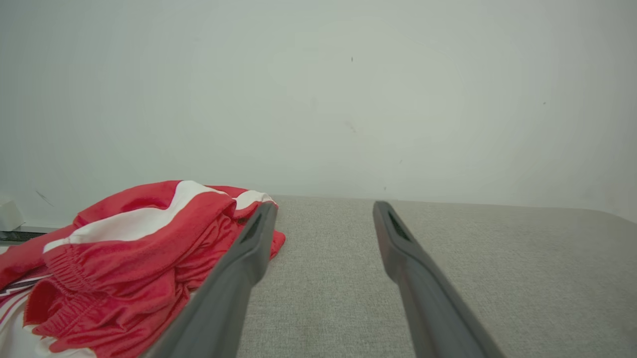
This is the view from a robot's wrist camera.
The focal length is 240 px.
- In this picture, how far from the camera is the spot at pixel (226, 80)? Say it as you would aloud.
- Fifty-eight centimetres.
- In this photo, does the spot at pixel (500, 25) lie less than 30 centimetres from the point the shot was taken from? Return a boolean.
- False
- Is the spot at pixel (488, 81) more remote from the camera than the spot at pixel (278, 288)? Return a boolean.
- True
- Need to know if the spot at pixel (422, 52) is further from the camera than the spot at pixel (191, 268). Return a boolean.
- True
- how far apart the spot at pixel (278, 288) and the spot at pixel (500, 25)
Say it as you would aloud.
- Seventy-six centimetres.
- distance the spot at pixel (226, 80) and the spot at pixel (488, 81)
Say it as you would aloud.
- Sixty-six centimetres.
